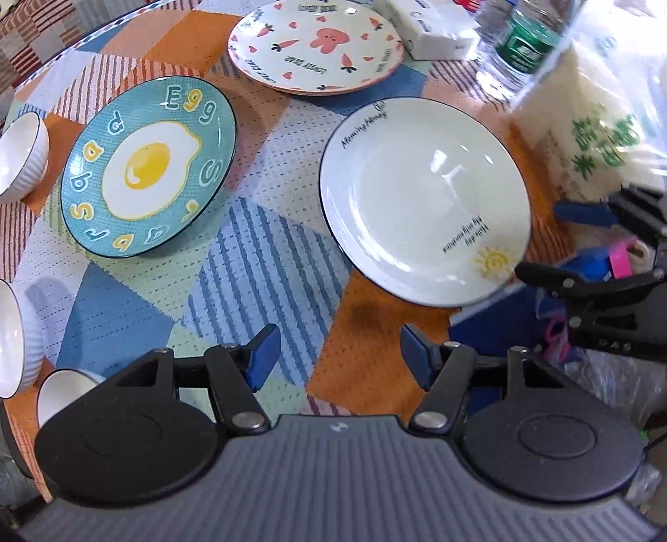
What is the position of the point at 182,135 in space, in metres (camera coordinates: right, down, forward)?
(-0.152, -0.120, 0.264)

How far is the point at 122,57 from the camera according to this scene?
0.295 metres

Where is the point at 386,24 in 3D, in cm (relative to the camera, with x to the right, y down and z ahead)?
(6.1, -28.6, 30.1)

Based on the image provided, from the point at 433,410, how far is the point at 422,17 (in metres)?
0.404

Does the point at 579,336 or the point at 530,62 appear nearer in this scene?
the point at 579,336

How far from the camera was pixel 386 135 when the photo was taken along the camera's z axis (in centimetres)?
27.7

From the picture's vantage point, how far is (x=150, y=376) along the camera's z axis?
0.079m

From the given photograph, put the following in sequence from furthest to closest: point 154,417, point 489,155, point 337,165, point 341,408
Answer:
point 489,155, point 337,165, point 341,408, point 154,417

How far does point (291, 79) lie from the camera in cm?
29.2

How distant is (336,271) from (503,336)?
164 millimetres

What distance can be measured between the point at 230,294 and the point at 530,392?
0.743ft

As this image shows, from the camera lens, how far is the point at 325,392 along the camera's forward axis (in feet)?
0.758

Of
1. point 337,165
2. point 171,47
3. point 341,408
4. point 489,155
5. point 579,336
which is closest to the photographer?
point 579,336

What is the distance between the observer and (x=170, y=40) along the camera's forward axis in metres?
0.307

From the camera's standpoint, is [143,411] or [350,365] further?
[350,365]

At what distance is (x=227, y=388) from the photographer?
0.240 feet

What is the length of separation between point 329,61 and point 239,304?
0.277m

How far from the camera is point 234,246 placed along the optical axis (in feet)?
0.828

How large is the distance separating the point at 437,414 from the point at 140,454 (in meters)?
0.064

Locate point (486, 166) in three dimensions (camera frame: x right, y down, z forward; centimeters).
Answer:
(14.8, -8.9, 27.3)

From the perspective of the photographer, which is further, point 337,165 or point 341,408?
point 337,165

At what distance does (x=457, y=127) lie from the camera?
27.6 cm

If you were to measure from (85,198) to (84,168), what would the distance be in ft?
0.117
